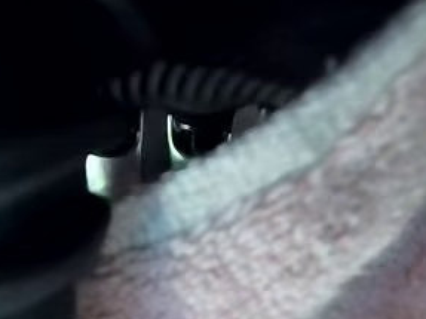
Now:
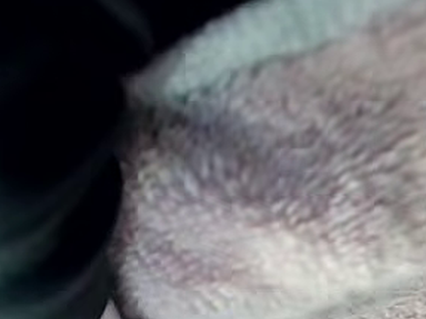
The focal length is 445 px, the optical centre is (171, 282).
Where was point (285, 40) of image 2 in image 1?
moved
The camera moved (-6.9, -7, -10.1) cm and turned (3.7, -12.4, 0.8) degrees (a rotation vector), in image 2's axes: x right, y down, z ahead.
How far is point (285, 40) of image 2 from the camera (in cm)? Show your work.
Match in image 1: it moved, so can't triangulate
Depth by eye: about 7.9 cm
